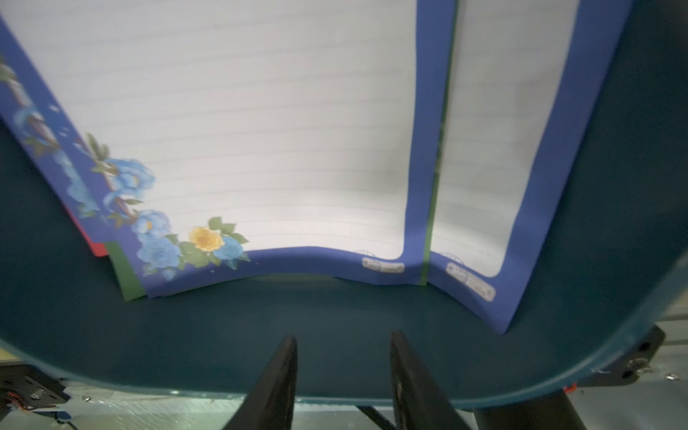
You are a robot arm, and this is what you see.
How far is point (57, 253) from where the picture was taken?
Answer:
It's roughly 4.9 in from the lens.
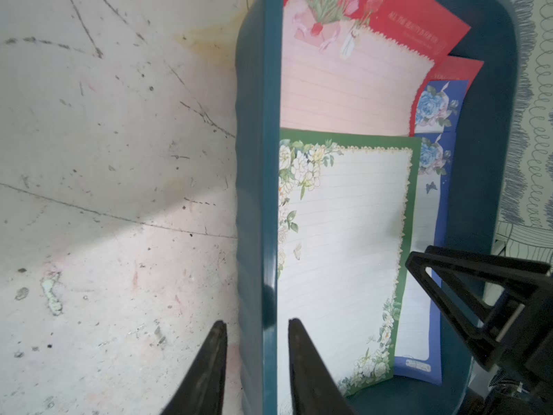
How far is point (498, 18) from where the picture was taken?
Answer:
It's roughly 7.2 in from the lens.
